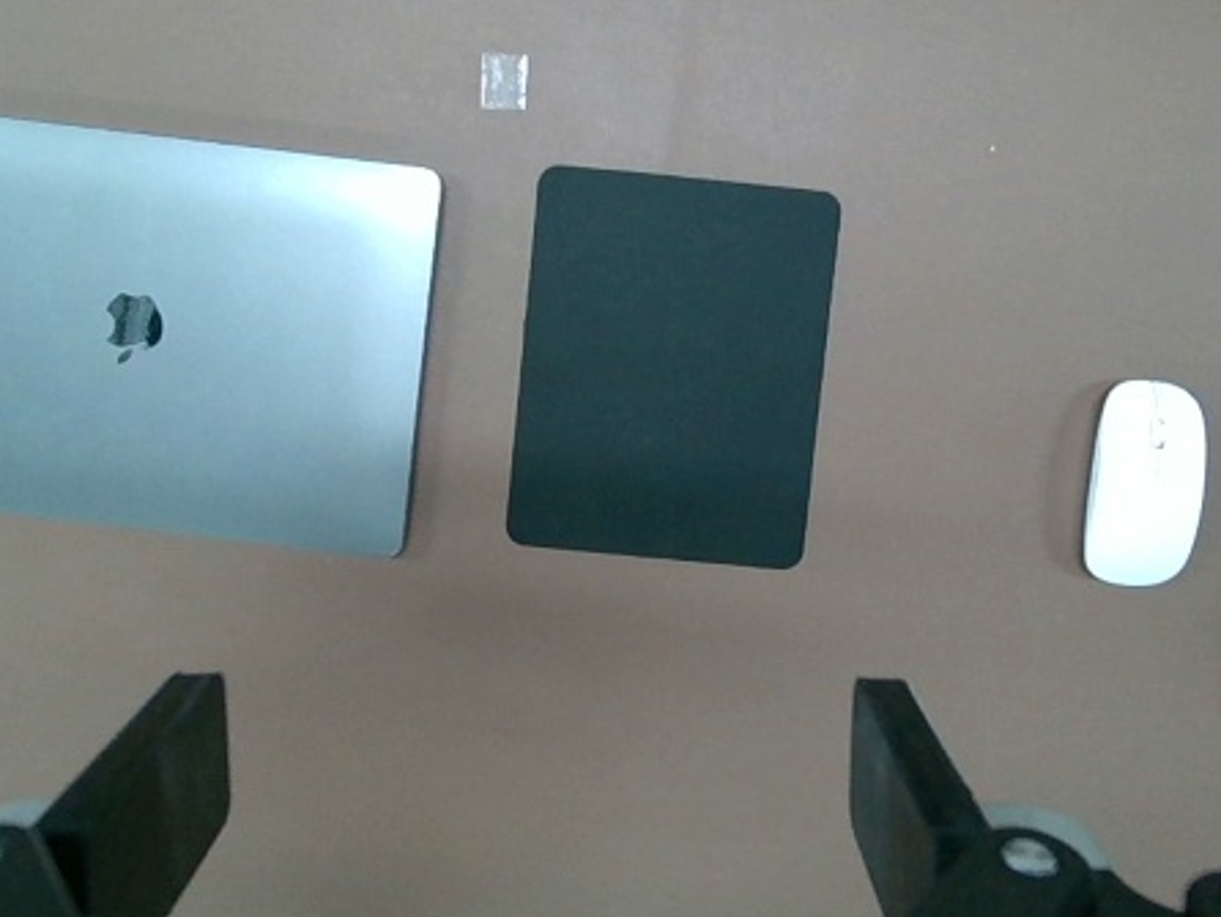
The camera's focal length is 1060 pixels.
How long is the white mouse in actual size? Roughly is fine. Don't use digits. eleven centimetres
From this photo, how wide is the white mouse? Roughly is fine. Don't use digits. six centimetres
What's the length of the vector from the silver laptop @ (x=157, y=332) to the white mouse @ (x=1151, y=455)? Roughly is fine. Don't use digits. fifty-three centimetres
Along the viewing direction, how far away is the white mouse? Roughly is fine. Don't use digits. fifty-six centimetres
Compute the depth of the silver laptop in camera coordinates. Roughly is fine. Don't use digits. fifty-six centimetres
